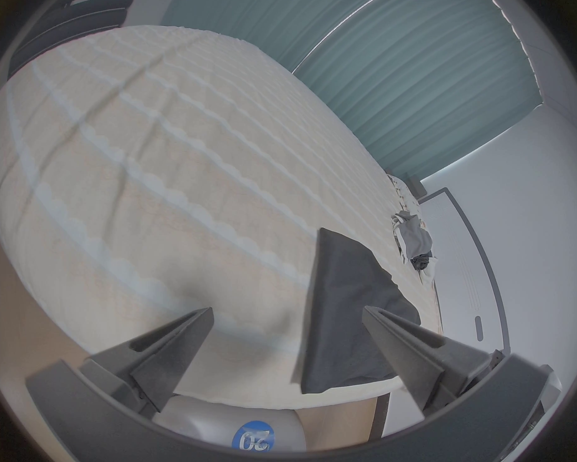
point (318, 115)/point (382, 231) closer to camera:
point (382, 231)
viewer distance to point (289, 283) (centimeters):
18
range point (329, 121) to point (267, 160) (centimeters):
66
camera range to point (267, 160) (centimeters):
24
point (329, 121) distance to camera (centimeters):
70
